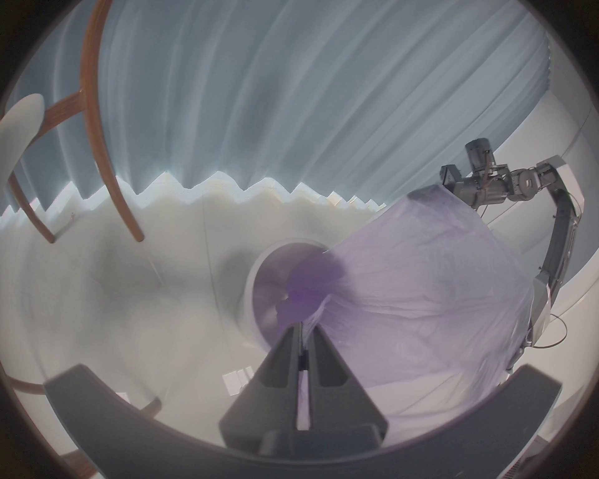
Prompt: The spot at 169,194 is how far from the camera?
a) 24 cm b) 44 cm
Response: b) 44 cm

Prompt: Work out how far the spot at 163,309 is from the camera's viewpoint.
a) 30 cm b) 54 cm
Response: a) 30 cm

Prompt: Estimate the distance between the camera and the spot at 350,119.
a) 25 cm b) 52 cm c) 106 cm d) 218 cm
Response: b) 52 cm

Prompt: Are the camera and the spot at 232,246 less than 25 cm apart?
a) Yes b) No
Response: b) No

